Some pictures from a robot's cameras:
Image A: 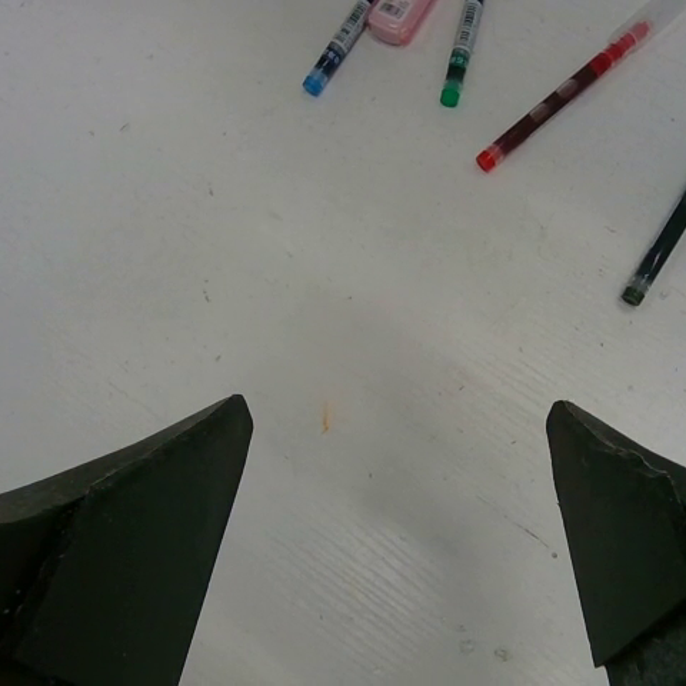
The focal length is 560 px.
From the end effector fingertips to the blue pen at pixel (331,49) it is 23.4 centimeters.
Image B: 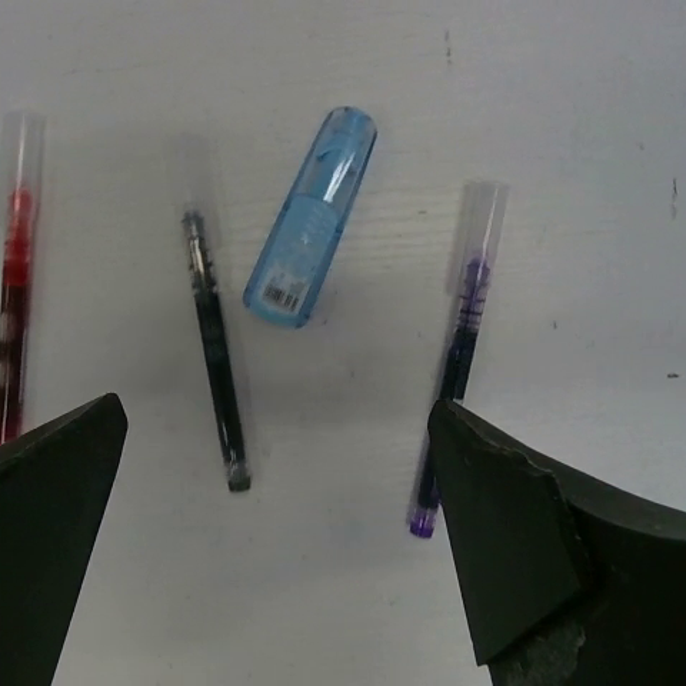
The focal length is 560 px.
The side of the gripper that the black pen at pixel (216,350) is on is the left.
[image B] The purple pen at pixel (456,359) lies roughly 9.6 centimeters from the fingertips.
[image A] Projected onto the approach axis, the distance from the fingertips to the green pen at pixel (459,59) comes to 21.8 centimeters.
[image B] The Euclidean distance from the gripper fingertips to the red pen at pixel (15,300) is 13.2 centimeters.
